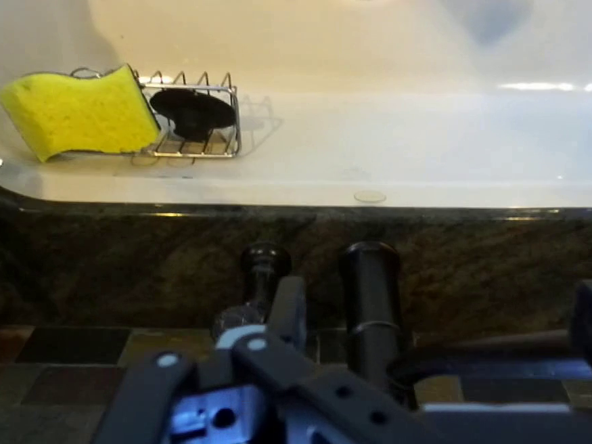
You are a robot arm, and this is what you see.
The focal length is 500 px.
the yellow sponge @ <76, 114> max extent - 0.119m.
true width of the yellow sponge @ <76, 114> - 0.065m.
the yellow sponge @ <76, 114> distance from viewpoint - 0.444m.
